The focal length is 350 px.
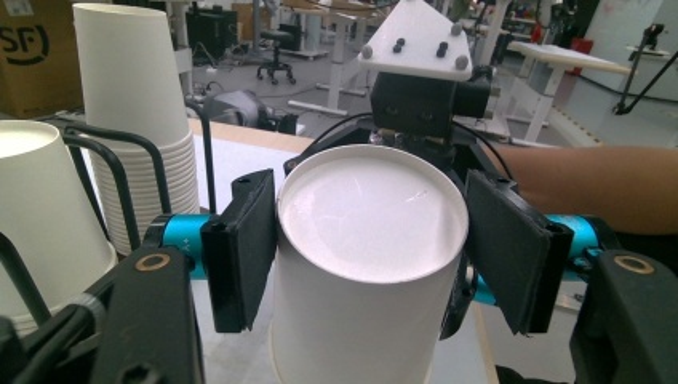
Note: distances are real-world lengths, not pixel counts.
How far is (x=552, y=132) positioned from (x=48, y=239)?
361.0 centimetres

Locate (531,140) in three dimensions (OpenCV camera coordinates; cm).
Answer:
(155.6, -41.8, 279.2)

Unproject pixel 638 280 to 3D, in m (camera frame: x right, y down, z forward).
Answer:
(0.053, 0.016, 0.061)

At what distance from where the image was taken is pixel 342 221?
0.303ft

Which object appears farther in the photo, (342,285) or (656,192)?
(656,192)

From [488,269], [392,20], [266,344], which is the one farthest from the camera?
[266,344]

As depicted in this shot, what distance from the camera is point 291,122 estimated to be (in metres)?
2.021

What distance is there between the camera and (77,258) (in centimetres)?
19.7

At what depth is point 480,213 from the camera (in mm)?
94

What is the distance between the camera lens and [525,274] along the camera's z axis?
0.242ft

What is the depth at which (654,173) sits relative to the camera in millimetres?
310

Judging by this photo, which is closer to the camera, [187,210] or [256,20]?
[187,210]

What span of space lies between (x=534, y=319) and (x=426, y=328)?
1.08 inches

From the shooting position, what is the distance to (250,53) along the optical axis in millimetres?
3872

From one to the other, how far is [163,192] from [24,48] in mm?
2499

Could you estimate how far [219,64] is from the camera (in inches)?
144.70

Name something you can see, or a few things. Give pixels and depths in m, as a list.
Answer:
- single cup (43, 216): 0.177 m

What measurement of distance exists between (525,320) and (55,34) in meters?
2.780
